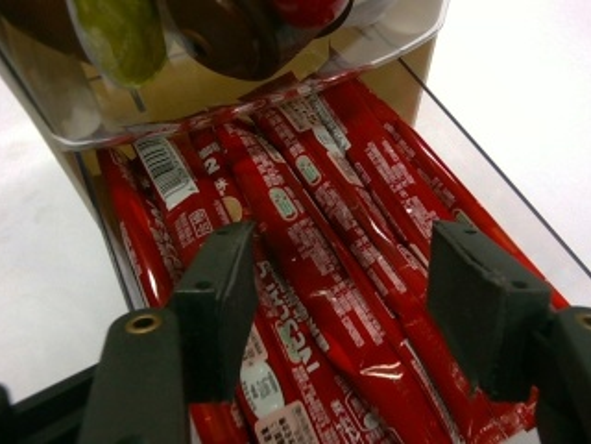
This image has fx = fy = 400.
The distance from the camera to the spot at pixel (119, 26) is 0.09 meters.
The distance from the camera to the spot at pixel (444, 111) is 0.27 meters.
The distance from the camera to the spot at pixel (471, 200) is 0.14 meters.
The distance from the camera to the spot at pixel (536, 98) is 0.28 meters.
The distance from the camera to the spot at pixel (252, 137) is 0.15 meters.
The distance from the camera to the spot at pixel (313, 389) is 0.11 meters.
